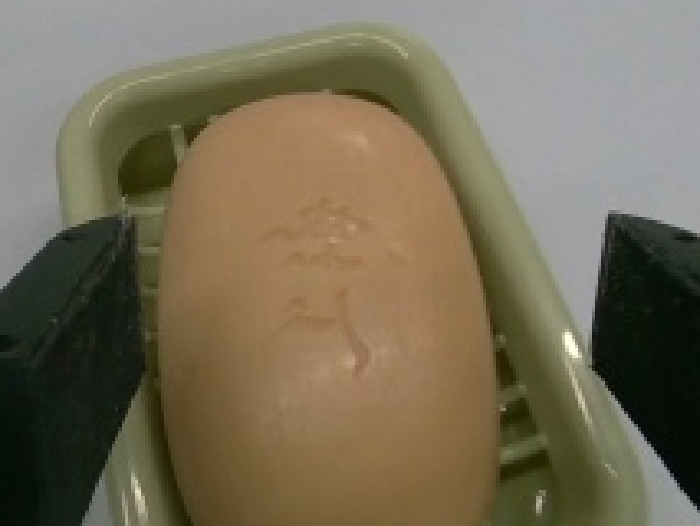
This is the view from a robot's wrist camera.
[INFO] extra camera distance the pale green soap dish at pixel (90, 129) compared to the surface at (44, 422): 7.6 cm
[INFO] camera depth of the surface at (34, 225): 16.6 cm
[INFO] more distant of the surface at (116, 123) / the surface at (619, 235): the surface at (116, 123)
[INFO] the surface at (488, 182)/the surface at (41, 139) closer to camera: the surface at (488, 182)
